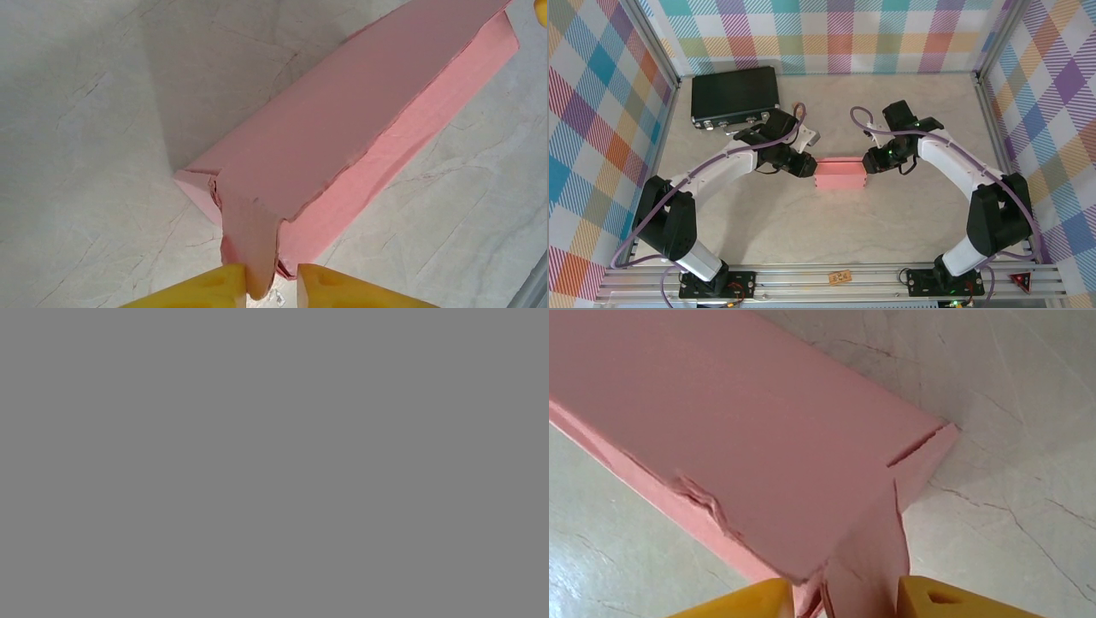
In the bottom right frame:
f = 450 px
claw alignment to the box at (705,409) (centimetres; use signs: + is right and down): (-3.0, -3.4)
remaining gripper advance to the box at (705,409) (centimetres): 2.1
